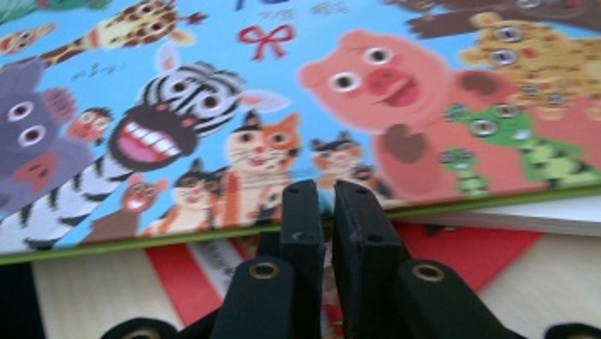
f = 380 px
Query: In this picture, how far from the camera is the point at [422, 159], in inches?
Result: Approx. 4.2 inches.
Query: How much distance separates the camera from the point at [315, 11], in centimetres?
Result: Approx. 17.0 centimetres.
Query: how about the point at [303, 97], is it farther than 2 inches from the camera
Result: Yes.
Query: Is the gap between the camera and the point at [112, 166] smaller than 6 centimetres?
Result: No.
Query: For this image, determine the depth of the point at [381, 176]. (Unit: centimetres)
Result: Approx. 10.5 centimetres.
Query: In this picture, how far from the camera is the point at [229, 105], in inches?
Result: Approx. 5.2 inches.
